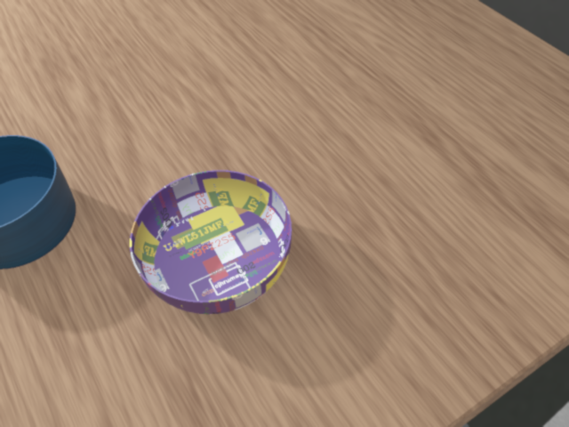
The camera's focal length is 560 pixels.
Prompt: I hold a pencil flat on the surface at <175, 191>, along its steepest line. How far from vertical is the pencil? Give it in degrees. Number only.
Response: 5

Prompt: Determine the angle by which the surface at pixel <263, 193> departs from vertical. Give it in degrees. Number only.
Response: 7

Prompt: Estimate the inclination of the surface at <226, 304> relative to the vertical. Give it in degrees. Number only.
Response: 4

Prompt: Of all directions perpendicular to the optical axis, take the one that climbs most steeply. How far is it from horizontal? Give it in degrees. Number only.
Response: 38

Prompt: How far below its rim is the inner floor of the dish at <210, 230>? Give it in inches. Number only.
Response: 1.2

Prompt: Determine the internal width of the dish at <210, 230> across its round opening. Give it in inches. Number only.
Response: 4.3

